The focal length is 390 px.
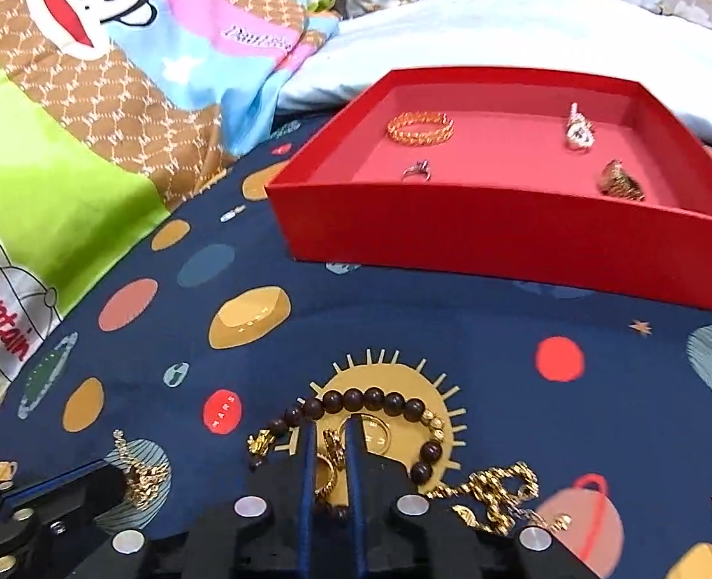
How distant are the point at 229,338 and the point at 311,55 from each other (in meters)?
0.507

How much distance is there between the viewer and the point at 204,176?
0.366 metres

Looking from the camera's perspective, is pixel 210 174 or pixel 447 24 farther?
pixel 447 24

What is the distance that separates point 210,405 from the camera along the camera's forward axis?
0.529 feet

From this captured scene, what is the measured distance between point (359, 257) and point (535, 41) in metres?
0.494

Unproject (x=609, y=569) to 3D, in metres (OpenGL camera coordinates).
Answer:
(0.082, -0.084, -0.081)

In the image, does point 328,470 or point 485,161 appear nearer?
point 328,470

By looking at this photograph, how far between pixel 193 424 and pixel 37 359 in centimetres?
18.0

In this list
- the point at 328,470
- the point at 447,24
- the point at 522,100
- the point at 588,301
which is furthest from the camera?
the point at 447,24

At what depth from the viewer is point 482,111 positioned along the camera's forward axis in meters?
0.332

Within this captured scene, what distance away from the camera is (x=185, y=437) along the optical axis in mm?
151

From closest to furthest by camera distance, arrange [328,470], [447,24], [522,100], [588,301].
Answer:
[328,470] → [588,301] → [522,100] → [447,24]

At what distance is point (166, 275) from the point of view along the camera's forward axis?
0.252 m

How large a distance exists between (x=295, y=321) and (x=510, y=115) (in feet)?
0.914

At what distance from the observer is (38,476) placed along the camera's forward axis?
145 mm

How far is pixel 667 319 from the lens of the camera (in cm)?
13.8

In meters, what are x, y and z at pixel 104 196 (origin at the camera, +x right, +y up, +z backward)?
(-0.214, 0.086, -0.285)

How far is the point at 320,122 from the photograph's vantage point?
39.9 centimetres

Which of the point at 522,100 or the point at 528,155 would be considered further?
the point at 522,100

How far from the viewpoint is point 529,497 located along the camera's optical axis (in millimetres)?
107

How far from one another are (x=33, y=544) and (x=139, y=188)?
0.312 m

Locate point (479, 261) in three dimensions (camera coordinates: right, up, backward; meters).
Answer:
(0.056, 0.013, -0.175)

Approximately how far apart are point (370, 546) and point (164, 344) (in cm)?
17.3
